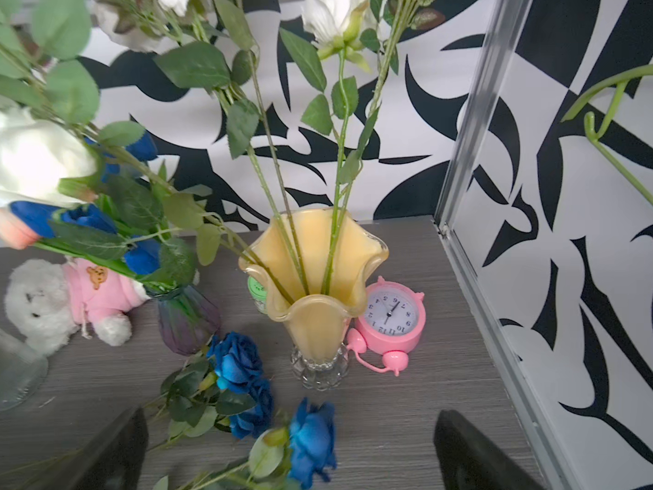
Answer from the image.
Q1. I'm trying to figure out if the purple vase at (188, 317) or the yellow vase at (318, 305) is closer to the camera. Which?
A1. yellow vase

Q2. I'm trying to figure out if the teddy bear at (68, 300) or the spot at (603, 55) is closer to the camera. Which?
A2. spot at (603, 55)

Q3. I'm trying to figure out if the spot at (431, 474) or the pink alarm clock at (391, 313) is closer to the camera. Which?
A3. spot at (431, 474)

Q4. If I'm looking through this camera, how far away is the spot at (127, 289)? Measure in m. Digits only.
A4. 0.492

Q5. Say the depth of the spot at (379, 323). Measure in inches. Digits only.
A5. 18.8

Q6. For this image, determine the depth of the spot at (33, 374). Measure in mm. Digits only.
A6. 439

